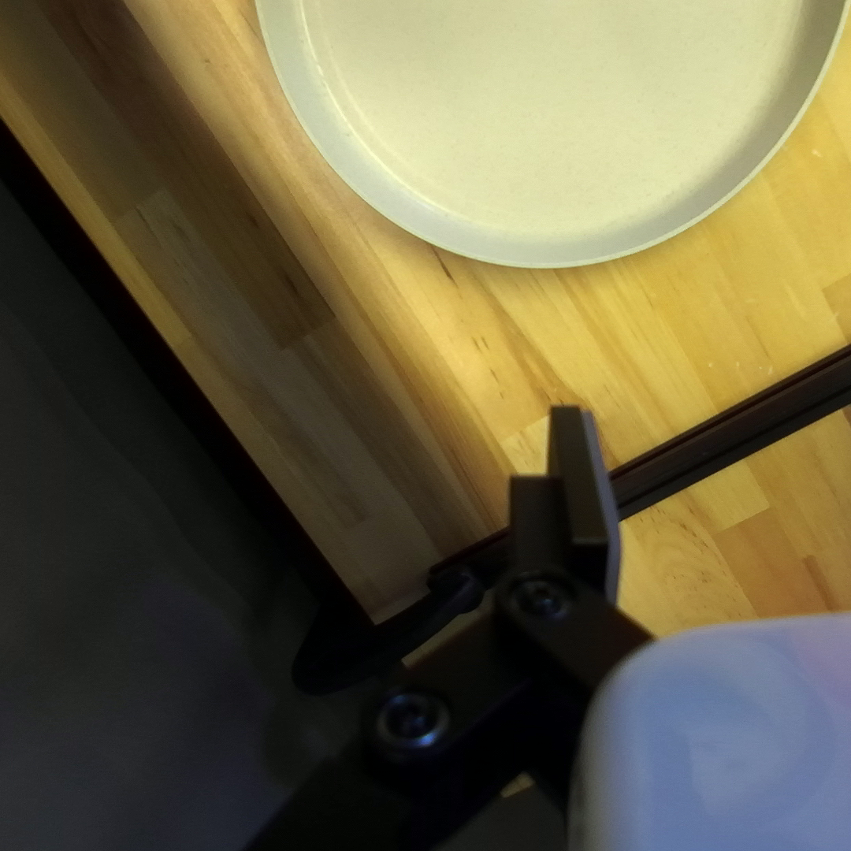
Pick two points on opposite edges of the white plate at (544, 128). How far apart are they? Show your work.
True size ≈ 21.2 cm
Edges: (308, 133), (787, 133)
Apparent size = 787 - 308 = 479 px
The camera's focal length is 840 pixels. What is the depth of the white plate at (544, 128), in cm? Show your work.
Distance = focal length * true size / apparent size = 840 * 21.2 / 479 = 37.2 cm
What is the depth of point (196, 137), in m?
0.397
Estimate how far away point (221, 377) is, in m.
0.437
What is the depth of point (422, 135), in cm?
38.6
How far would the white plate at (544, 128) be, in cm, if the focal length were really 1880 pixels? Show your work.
Distance = focal length * true size / apparent size = 1880 * 21.2 / 479 = 83.2 cm
